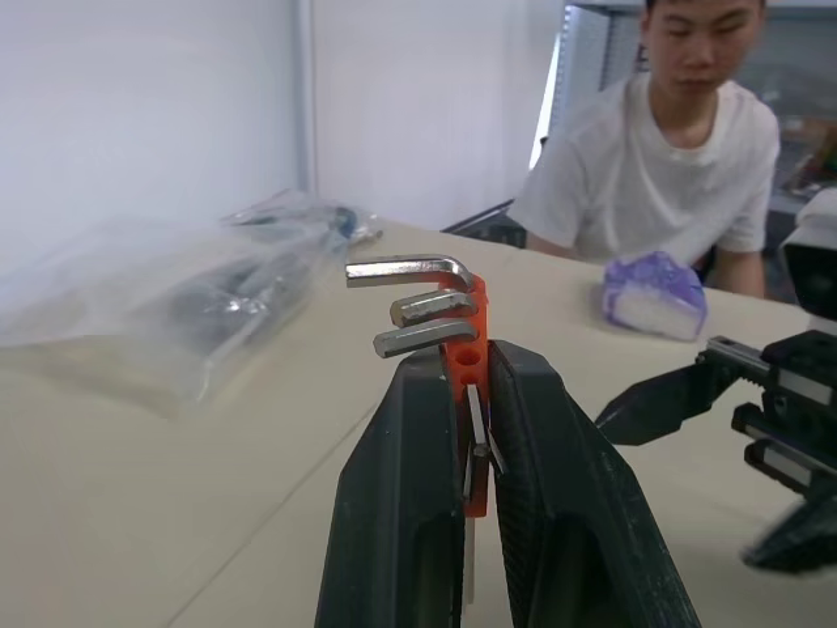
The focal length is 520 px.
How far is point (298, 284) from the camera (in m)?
0.582
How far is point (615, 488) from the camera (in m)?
0.062
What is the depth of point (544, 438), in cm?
6.6
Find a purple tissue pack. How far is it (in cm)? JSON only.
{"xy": [655, 295], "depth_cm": 54.1}
